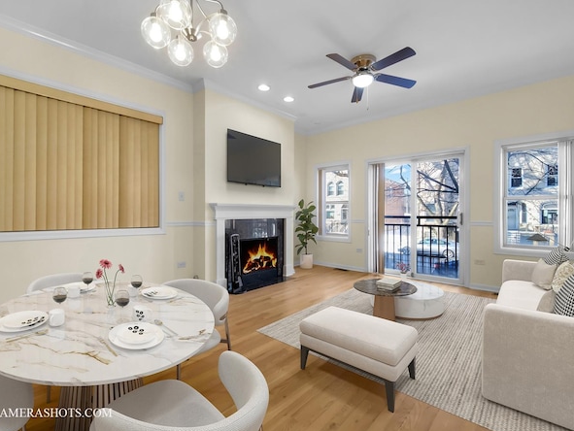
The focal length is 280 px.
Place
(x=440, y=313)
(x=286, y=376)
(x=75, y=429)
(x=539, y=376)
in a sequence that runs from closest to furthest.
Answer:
(x=75, y=429) < (x=539, y=376) < (x=286, y=376) < (x=440, y=313)

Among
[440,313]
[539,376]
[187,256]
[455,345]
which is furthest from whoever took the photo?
[187,256]

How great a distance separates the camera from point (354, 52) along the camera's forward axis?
330 cm

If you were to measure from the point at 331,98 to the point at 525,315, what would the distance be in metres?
3.93

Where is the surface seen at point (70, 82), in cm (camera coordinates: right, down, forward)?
(-240, -148, 302)

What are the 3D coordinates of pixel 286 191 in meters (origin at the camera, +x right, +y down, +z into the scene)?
(-0.03, -0.46, 5.35)

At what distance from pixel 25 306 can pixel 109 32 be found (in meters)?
2.81

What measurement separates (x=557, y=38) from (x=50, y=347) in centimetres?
495

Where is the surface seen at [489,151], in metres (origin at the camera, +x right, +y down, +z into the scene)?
(3.06, -0.97, 4.35)

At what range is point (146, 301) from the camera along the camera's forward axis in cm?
164

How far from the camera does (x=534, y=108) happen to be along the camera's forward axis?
4.01 meters

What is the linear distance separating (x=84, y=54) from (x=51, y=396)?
3.39 metres

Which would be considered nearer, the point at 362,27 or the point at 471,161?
the point at 362,27

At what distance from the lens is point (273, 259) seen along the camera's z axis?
5.02 metres

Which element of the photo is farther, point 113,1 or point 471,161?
point 471,161

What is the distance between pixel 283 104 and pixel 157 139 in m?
2.18

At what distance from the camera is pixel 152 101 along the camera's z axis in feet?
12.3

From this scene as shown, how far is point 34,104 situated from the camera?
2.80 m

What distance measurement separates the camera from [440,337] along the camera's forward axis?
2735mm

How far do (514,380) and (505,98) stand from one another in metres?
4.12

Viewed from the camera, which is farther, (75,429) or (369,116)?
(369,116)

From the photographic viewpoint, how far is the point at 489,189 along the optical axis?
4.35 metres

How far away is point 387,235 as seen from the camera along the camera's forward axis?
19.1 ft
